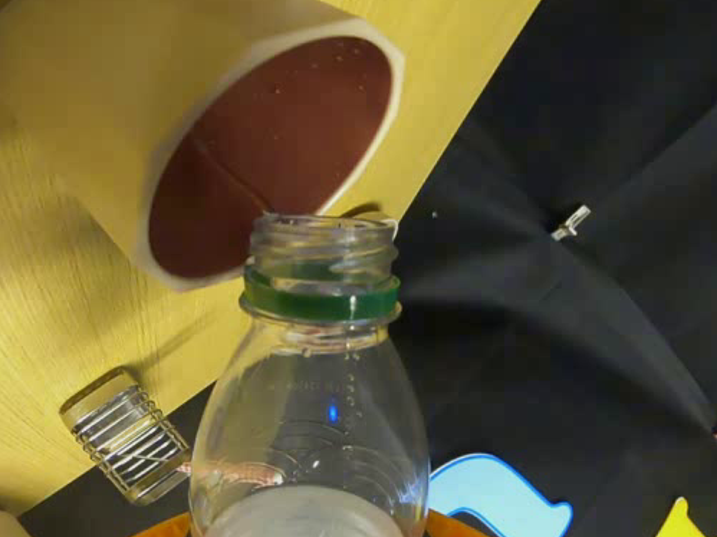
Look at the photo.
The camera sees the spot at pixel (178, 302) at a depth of 14 inches.
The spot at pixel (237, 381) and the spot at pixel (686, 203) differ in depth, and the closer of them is the spot at pixel (237, 381).
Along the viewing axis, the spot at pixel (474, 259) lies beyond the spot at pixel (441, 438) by 11 inches.
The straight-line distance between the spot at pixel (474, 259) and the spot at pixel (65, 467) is 33 inches.
